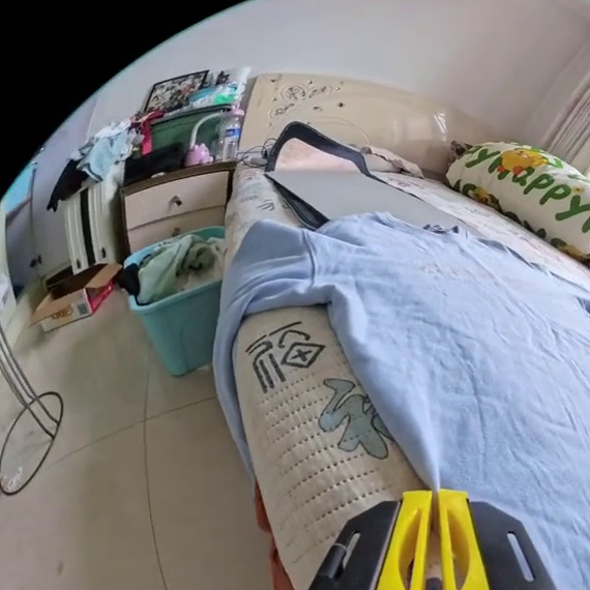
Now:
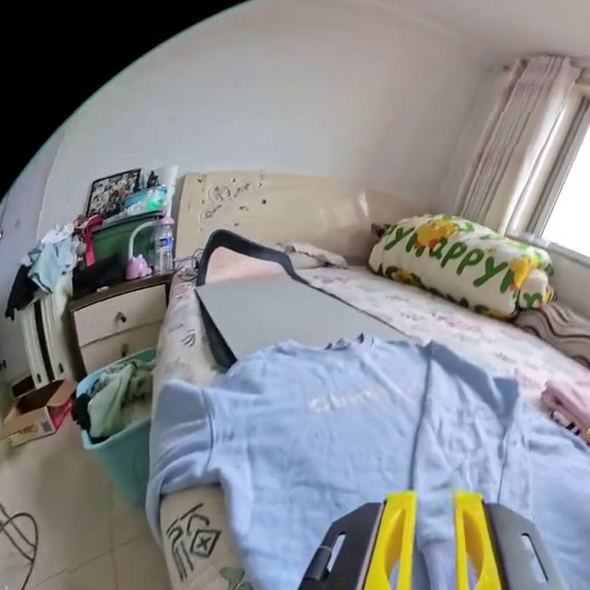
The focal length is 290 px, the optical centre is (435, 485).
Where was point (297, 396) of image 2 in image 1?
[403, 256]
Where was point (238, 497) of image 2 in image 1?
[354, 312]
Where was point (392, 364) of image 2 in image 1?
[489, 257]
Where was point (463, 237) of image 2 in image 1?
[551, 171]
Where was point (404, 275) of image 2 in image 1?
[481, 195]
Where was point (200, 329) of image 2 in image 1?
[278, 200]
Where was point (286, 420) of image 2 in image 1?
[395, 270]
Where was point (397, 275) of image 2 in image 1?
[474, 194]
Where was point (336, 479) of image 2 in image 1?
[455, 325]
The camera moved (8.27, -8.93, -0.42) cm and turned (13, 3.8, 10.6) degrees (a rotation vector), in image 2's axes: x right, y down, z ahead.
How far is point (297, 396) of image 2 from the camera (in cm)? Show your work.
Match in image 1: (403, 256)
Lens distortion: too large to triangulate
Estimated depth: about 37.9 cm
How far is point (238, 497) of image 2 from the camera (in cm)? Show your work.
Match in image 1: (354, 312)
Lens distortion: too large to triangulate
Estimated depth: about 23.6 cm
